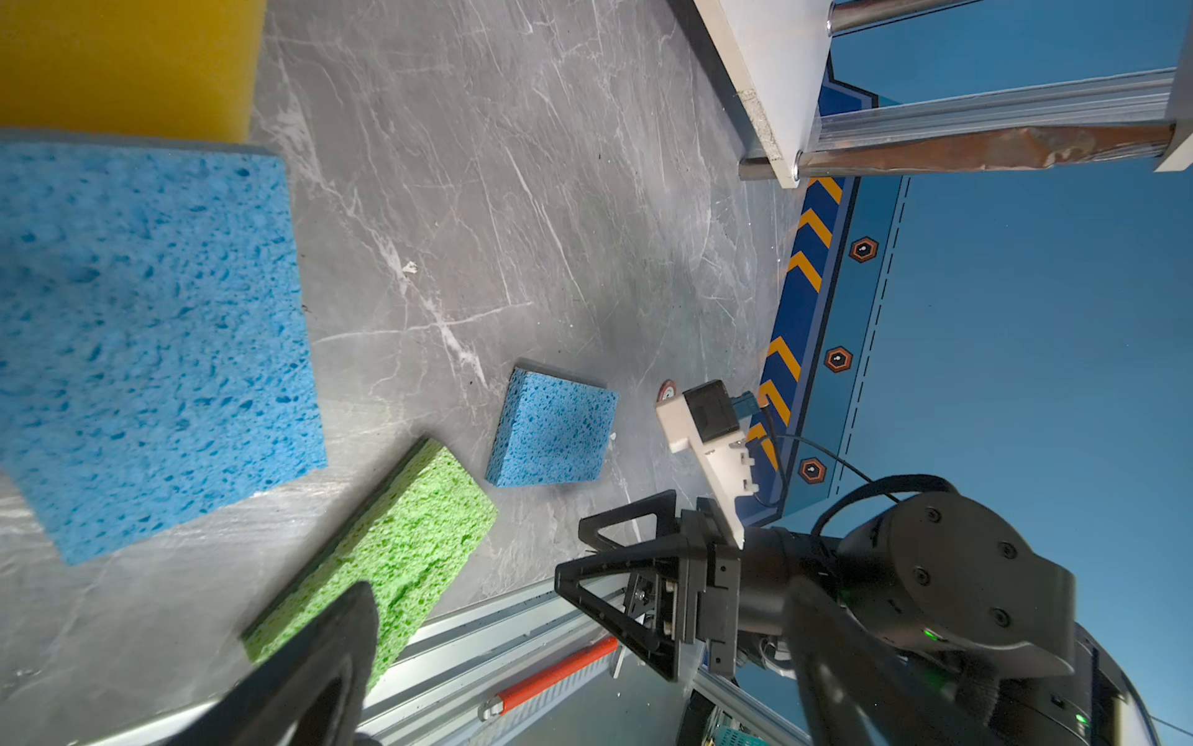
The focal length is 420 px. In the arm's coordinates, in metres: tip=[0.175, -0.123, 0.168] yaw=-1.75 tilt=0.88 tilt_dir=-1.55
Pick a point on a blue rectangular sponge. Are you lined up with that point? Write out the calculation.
Blue rectangular sponge: pixel (159, 410)
Spot straight below the gripper: (328, 427)
Gap right in the picture ≈ -0.047 m
Gap up in the picture ≈ 0.025 m
Picture right, in the arm's axes = (cos(yaw), sin(yaw)) = (cos(-1.75), sin(-1.75)) = (-0.178, -0.984)
Picture up, in the arm's axes = (-sin(yaw), cos(yaw)) = (0.984, -0.178)
Move = gap right × picture right + gap up × picture up = -0.047 × (-0.178, -0.984) + 0.025 × (0.984, -0.178) = (0.033, 0.042) m
Target = tip + move = (0.175, -0.123) + (0.033, 0.042) = (0.208, -0.081) m
Distance to move = √(0.033² + 0.042²) = 0.053 m
Lined up (within 0.02 m)? 0.053 ≥ 0.02, so no
